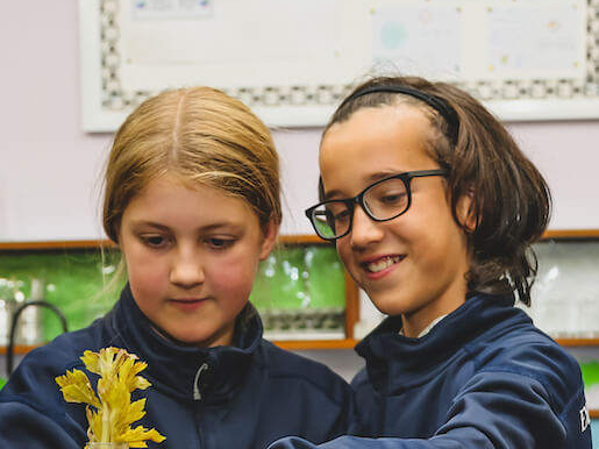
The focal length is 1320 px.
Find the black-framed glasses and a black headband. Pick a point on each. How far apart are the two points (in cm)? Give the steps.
Black-framed glasses: pixel (370, 201), depth ≈ 124.7 cm
Black headband: pixel (413, 94), depth ≈ 126.7 cm
Offset in the image plane ≈ 11.5 cm
Depth offset = 126.7 − 124.7 = 2.0 cm
Total distance = √(offset in the image plane² + depth offset²) = √(11.5² + 2.0²) = 11.7 cm
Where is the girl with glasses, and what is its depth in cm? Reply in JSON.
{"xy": [415, 394], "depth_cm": 122.6}
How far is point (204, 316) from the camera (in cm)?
119.0
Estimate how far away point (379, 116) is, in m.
1.250
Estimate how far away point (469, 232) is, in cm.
128.5
